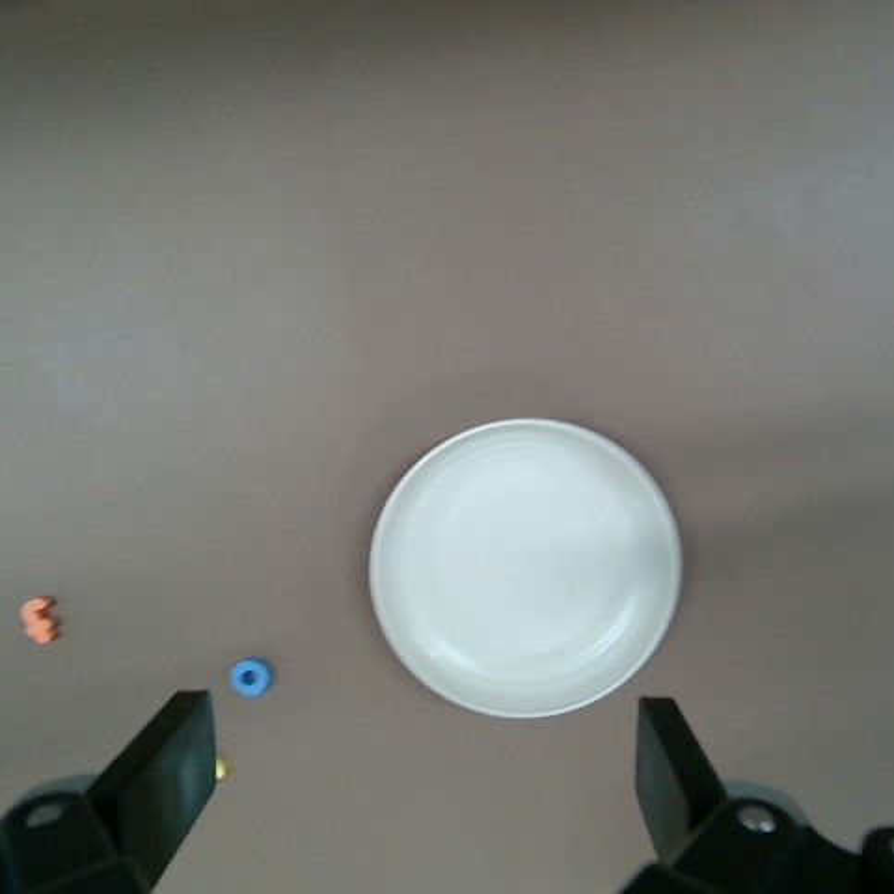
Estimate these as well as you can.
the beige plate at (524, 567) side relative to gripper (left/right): Right
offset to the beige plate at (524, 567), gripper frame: Right 4.4 cm; down 5.6 cm; forward 31.6 cm
